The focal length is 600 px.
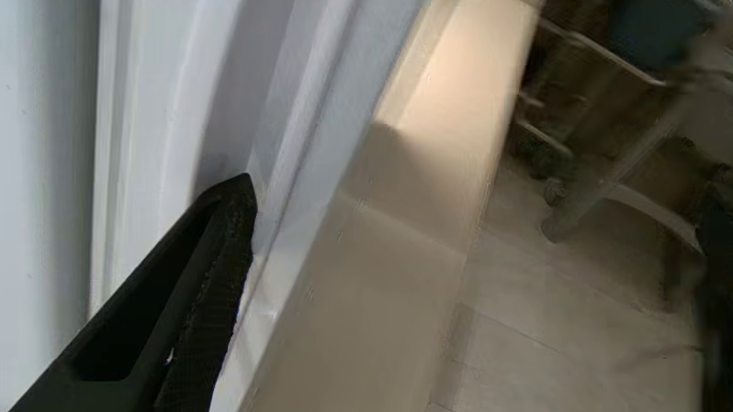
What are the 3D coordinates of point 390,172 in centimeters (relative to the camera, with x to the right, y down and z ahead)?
(2.2, -2.9, 52.7)

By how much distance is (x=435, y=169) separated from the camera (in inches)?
21.82

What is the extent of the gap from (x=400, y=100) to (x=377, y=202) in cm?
15.3

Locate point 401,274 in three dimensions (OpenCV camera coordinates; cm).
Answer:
(2.7, 5.3, 45.3)

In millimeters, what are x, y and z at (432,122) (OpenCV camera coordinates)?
(67, -84, 603)

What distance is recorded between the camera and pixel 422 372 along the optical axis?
1.330ft

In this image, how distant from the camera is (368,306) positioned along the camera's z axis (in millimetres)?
420

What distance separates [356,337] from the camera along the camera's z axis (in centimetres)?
40.1

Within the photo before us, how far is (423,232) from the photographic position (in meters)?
0.490

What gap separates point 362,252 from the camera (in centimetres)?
45.2

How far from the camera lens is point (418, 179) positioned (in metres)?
0.534

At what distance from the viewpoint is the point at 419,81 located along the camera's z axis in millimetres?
642

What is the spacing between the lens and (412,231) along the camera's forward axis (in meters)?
0.487

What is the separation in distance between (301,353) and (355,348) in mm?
37
